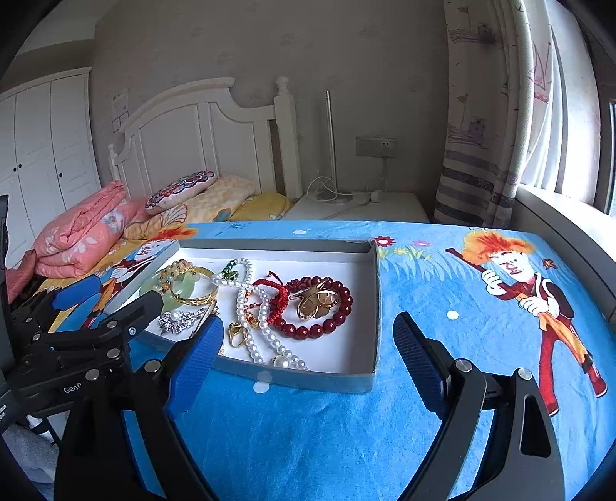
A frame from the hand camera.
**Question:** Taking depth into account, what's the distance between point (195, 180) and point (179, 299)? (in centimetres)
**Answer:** 87.2 cm

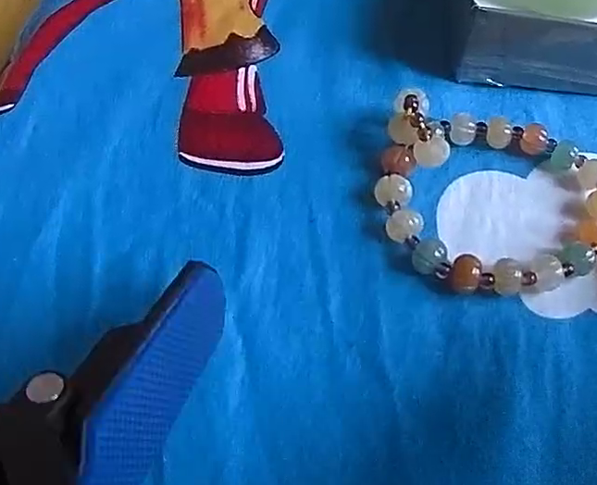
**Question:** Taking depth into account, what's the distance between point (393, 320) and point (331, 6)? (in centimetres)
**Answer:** 12.8 cm

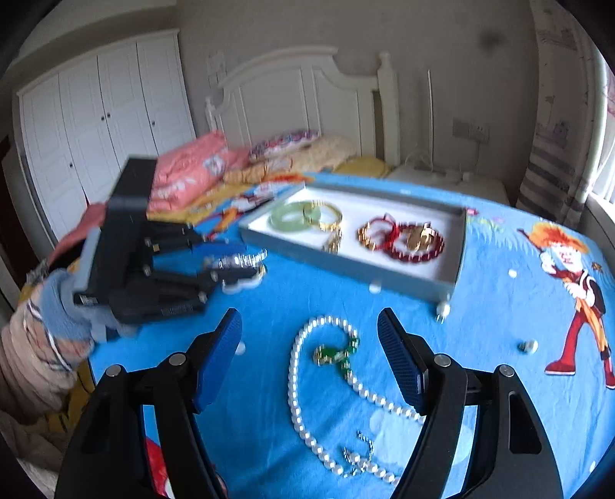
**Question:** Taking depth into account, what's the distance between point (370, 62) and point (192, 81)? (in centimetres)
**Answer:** 171.2 cm

